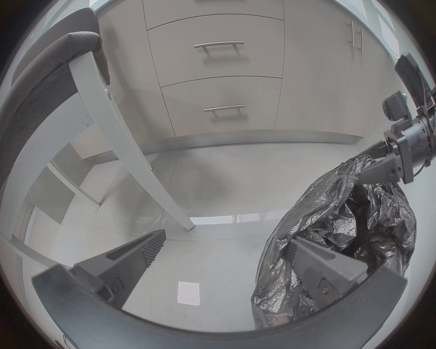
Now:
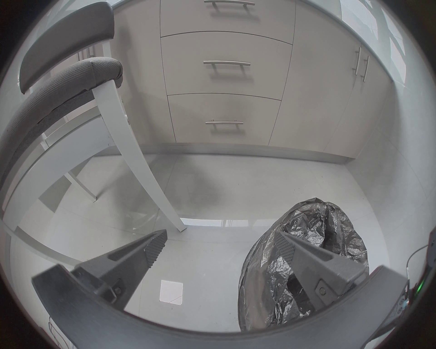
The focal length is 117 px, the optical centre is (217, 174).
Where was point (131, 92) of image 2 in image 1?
[123, 91]
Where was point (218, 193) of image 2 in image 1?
[226, 185]
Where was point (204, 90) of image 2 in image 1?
[198, 76]
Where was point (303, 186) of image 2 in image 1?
[316, 170]
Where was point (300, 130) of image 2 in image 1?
[306, 109]
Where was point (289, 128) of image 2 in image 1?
[294, 107]
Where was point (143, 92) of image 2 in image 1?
[135, 88]
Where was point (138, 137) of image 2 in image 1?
[136, 136]
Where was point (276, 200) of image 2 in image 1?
[289, 186]
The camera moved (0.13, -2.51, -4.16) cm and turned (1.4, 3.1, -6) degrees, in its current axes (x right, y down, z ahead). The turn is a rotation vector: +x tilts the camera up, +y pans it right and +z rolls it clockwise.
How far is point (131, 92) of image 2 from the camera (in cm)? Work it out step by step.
Match in image 1: (123, 91)
Lens distortion: too large to triangulate
Estimated depth ~ 35.5 cm
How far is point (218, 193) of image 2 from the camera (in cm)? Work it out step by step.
Match in image 1: (226, 185)
Lens distortion: small
With the camera's turn undone = (226, 185) rotated by (-1.4, -3.1, 6) degrees = (218, 188)
Shift in y = 188 - 193 = -5 px, too small to triangulate
Estimated depth ~ 49.1 cm
